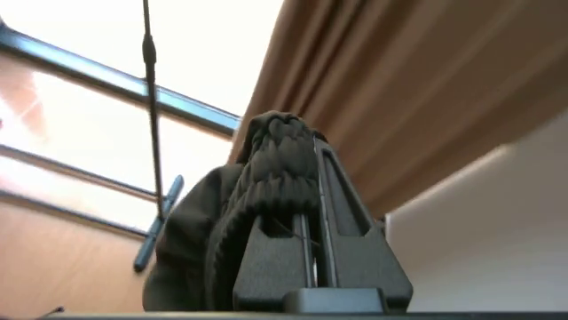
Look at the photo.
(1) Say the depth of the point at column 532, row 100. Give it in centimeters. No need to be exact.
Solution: 65 cm
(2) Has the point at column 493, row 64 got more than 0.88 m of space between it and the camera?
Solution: no
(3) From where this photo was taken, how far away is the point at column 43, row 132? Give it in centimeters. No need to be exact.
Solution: 116 cm
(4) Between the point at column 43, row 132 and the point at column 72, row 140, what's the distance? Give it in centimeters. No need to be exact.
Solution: 11 cm
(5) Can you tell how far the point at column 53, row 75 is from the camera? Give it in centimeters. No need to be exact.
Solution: 131 cm
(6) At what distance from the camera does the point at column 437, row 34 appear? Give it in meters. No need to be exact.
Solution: 0.56 m
